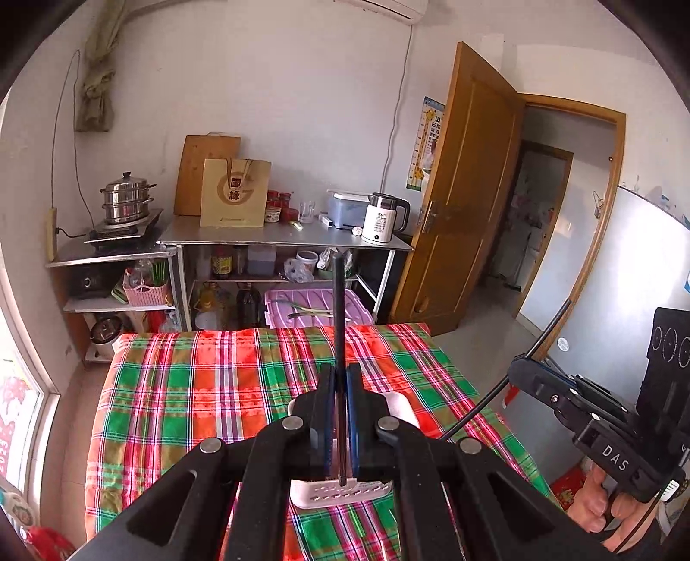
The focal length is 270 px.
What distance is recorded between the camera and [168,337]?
1.628ft

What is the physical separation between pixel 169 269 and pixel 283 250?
0.715 metres

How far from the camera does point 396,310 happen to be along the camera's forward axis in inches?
61.69

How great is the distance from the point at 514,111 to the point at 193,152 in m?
1.976

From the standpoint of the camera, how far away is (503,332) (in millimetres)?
2259

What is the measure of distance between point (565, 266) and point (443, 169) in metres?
1.941

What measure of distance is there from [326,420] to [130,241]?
118.4 cm

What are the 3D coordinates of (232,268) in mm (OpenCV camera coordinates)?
(-610, -189, 1387)

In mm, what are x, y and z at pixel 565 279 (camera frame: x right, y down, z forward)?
(2262, -225, 1973)

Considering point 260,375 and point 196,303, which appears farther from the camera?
point 196,303

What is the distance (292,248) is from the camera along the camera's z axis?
155.1 cm

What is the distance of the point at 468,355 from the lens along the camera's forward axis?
72.82 inches

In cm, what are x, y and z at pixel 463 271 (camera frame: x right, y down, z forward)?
(85.1, -21.2, 170.9)

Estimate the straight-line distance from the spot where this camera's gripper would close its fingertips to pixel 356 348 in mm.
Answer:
477

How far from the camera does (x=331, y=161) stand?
1.380m

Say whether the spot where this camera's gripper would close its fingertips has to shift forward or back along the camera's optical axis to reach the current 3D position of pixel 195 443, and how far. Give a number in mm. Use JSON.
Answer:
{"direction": "forward", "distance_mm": 190}

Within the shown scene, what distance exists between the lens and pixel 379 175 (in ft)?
5.011

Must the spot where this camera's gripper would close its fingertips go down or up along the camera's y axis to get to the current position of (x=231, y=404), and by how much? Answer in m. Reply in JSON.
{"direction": "down", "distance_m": 0.140}

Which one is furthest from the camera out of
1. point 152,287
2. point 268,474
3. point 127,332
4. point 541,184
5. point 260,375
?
point 541,184

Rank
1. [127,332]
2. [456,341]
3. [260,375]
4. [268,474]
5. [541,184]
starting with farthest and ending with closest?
[541,184] → [456,341] → [127,332] → [260,375] → [268,474]

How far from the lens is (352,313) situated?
1.409m

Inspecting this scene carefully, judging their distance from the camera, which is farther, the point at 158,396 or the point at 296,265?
the point at 296,265

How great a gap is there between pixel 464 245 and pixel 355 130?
98.7 centimetres

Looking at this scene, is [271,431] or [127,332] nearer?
[271,431]

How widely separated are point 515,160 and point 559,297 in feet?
5.093

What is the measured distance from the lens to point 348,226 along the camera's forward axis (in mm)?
1405

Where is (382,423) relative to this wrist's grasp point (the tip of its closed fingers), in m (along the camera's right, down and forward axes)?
(0.013, 0.004, -0.053)
